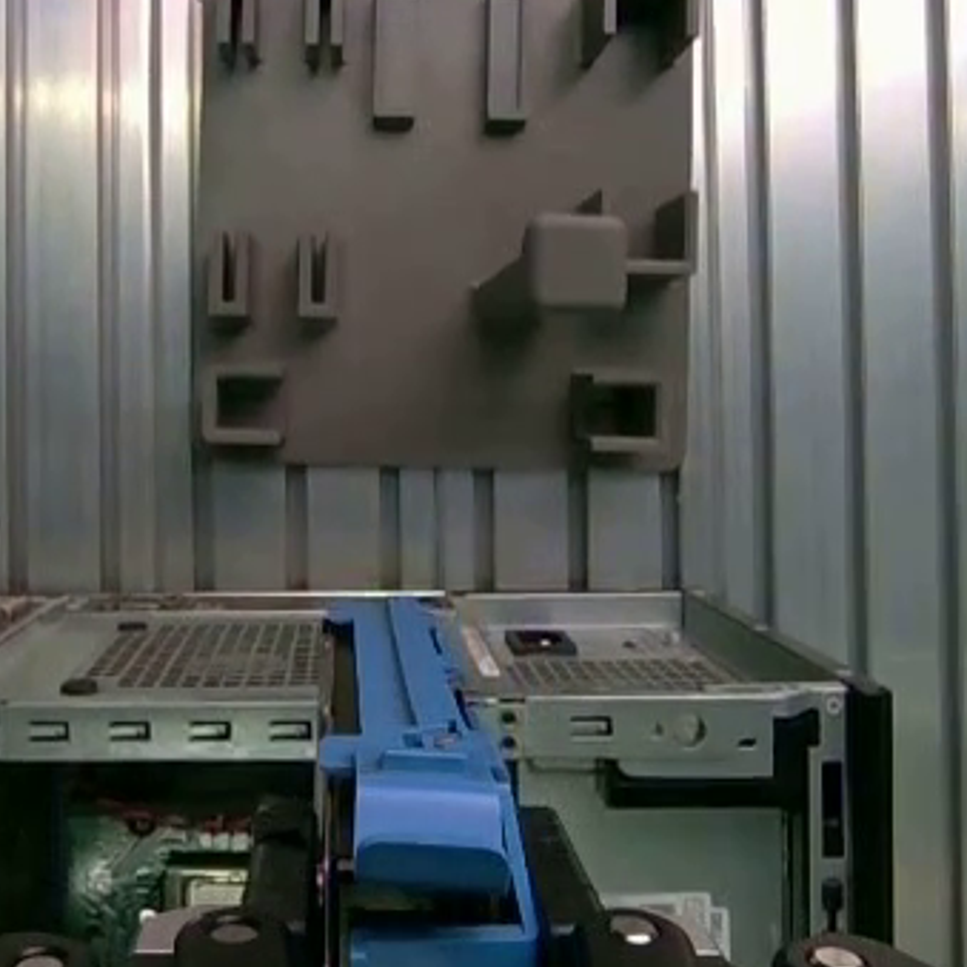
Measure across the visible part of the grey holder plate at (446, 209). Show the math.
Real size ≈ 20.1 cm
Edge pixels: (197, 206), (694, 213)
Apparent size = sqrt((694 - 197)^2 + (213 - 206)^2) = 497 px
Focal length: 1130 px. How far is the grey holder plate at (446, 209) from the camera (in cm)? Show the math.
Distance from the camera = focal length * real size / apparent size = 1130 * 20.1 / 497 = 45.7 cm
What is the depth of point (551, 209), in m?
0.473
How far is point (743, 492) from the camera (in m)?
0.480
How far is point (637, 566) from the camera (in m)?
0.477
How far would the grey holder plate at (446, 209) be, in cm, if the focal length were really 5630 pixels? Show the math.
Distance from the camera = focal length * real size / apparent size = 5630 * 20.1 / 497 = 227.7 cm
